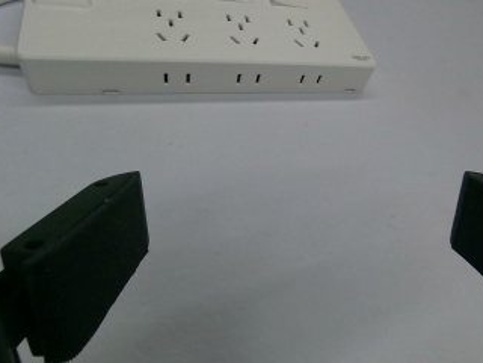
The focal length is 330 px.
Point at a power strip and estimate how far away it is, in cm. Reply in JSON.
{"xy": [109, 47], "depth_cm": 17.6}
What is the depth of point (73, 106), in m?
0.18
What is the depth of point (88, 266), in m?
0.07
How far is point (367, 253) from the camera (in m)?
0.17
